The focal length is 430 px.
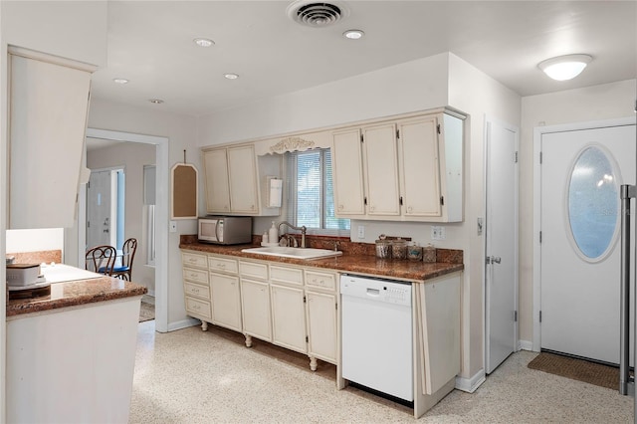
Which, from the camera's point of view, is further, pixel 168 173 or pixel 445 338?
pixel 168 173

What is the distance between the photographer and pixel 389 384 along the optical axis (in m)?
2.86

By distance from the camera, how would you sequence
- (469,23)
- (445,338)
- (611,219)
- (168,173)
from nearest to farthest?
(469,23) → (445,338) → (611,219) → (168,173)

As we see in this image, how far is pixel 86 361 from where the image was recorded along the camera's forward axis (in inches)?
81.4

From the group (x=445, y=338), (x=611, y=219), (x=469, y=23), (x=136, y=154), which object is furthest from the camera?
(x=136, y=154)

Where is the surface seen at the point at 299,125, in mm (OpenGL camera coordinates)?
(-179, 793, -3941)

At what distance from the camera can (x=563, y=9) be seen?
2301mm

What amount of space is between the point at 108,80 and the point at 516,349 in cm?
436

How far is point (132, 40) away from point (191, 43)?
365 mm

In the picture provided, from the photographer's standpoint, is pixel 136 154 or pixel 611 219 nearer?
pixel 611 219

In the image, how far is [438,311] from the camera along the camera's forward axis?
9.55 feet

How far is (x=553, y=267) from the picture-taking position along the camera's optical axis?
3920 millimetres

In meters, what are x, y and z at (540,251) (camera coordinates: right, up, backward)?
(2.07, -0.37, -3.98)

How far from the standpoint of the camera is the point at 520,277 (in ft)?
13.4

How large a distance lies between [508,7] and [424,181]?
4.06ft

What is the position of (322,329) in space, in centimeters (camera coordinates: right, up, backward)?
(4, -93, -338)

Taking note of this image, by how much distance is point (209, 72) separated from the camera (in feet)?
11.1

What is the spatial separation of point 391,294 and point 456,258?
2.38ft

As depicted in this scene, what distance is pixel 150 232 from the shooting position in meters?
6.60

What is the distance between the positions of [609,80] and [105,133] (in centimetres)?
461

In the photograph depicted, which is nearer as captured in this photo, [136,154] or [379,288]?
[379,288]

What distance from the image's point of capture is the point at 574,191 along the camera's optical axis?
383cm

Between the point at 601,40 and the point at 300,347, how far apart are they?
10.1ft
